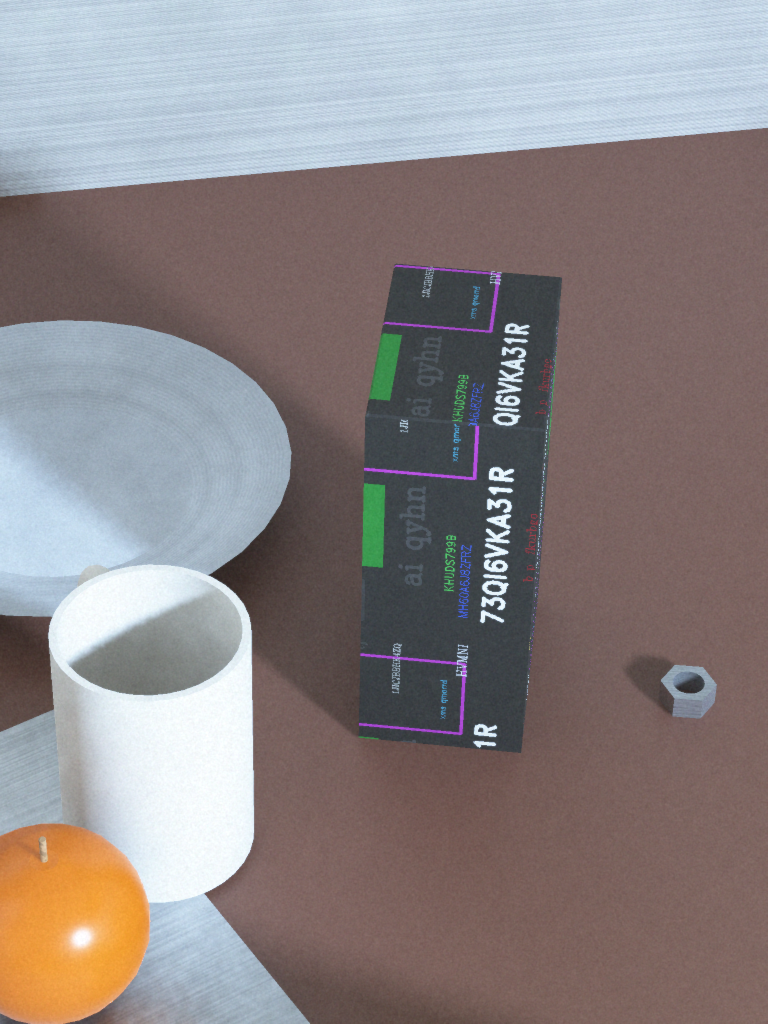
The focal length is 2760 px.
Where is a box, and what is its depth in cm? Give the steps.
Position in the image: (455, 505)
Opposite edges: (433, 744), (469, 270)
Size in the image = √((469 - 433)² + (744 - 270)²) = 475 px
Real size ≈ 18.4 cm
Depth = focal length · real size / size in the image = 2760 · 18.4 / 475 = 106.9 cm
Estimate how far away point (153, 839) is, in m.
0.98
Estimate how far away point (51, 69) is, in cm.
132.0
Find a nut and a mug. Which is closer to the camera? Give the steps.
Nut: at (689, 682), depth ≈ 109.8 cm
Mug: at (162, 746), depth ≈ 95.4 cm
Comparison: 95.4 < 109.8
Answer: mug
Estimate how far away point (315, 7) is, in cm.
132.7
